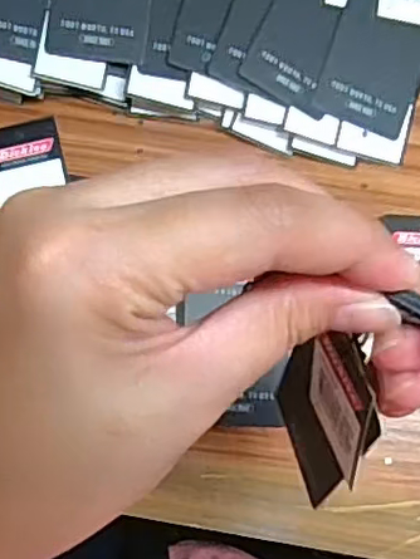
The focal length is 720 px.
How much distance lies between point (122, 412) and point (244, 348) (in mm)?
30

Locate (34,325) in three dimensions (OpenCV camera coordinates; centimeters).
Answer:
(-3.3, 0.9, 13.3)

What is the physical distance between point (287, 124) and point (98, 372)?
0.267 metres

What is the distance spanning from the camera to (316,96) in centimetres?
38.4

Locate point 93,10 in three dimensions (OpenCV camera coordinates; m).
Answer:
(-0.059, -0.132, 0.370)

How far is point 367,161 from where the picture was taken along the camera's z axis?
0.391 metres

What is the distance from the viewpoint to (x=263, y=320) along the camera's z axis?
0.512ft

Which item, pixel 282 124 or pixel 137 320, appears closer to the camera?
pixel 137 320

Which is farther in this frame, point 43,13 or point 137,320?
point 43,13

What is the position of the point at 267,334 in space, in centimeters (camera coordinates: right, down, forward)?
(1.2, 1.2, 15.6)

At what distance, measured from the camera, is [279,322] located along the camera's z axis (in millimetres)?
157

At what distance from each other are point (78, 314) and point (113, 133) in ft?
0.852

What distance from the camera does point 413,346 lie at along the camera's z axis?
165 millimetres

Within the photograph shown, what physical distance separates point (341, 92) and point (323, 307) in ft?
0.826

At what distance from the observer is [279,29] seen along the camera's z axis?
38.3cm

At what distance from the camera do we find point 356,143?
1.274 feet

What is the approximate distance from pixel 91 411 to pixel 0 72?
27.0cm

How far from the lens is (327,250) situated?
0.141 m

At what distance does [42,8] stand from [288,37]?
12.4 centimetres

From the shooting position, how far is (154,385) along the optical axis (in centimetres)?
14.7
